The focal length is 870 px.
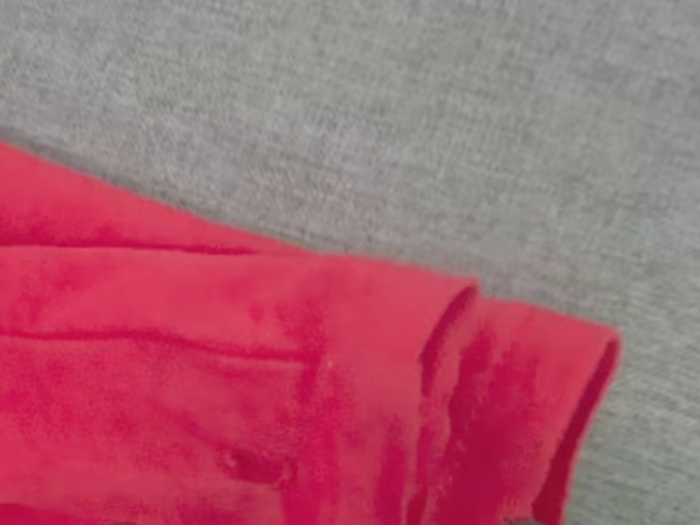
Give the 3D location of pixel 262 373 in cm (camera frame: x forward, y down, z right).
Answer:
(12.6, 1.6, -1.3)

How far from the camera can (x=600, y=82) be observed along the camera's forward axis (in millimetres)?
153

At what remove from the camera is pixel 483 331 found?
0.442 feet

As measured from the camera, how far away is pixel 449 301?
0.413 ft

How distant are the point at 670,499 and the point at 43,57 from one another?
5.15 inches

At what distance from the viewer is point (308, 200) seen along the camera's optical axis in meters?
0.15

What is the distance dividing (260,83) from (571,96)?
52mm

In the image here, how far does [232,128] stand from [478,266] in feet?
0.16

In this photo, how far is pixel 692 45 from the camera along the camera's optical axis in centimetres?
15.4

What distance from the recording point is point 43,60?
15.9cm

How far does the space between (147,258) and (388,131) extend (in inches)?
1.84

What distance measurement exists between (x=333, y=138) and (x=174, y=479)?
2.50 inches

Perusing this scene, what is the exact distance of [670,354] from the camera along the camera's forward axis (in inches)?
5.57

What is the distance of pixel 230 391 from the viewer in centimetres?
12.7

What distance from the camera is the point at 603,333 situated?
0.13m

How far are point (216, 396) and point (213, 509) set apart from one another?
0.02 metres

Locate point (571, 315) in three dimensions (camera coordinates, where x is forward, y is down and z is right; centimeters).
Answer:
(14.4, 0.9, 3.6)

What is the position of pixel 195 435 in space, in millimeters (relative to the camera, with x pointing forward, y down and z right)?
(128, 26, -23)
